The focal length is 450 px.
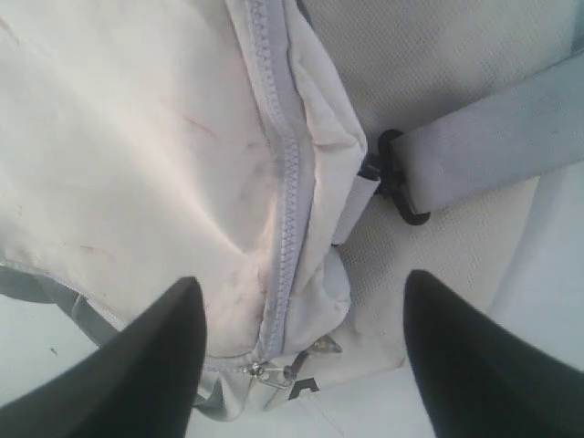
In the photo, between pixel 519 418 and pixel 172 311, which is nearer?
pixel 519 418

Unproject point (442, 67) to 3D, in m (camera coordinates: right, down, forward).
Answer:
(0.067, -0.059, 0.201)

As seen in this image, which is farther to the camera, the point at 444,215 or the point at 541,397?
the point at 444,215

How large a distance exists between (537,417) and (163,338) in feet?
0.215

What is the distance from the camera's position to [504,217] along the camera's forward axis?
0.700 ft

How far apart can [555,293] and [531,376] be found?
0.175 m

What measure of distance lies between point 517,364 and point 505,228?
156 millimetres

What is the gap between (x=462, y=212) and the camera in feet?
0.714

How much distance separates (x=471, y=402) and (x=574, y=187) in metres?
0.167

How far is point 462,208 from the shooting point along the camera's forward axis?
21.7 centimetres

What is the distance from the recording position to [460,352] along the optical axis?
8.4cm

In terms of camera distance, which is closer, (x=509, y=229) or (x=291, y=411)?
(x=509, y=229)

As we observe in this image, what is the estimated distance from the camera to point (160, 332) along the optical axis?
0.090 metres

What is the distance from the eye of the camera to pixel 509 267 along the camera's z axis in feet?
0.734

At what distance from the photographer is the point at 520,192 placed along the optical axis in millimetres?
209

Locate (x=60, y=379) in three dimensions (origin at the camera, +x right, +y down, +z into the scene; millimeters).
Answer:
(-38, 30, 75)

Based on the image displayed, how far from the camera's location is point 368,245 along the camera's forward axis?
0.242 meters
